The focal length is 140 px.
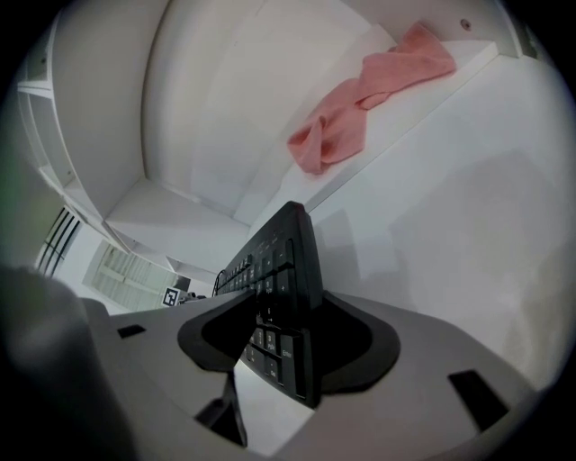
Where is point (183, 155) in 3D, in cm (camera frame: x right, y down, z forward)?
(-32.3, -22.7, 32.4)

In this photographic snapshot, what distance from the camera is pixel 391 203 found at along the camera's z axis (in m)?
0.087

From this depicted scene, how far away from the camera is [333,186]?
0.147 m

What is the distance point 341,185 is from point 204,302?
0.532 feet

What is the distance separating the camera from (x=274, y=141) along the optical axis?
11.04 inches

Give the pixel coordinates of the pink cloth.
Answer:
[360, 100]

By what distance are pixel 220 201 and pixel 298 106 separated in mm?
391

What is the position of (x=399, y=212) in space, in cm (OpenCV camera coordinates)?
(7.7, -1.2, 8.1)

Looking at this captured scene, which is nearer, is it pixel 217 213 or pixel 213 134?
pixel 213 134

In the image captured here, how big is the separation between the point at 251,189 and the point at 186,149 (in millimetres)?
234

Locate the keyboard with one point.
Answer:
[280, 262]

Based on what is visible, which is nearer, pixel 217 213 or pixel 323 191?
pixel 323 191

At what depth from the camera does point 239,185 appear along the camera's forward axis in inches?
15.68

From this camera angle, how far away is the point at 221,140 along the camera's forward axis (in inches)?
11.36

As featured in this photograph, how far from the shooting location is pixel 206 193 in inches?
17.35

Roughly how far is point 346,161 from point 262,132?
0.232m

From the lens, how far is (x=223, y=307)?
7.1 centimetres

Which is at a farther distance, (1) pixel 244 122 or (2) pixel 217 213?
(2) pixel 217 213

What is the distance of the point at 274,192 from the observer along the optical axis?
0.390m
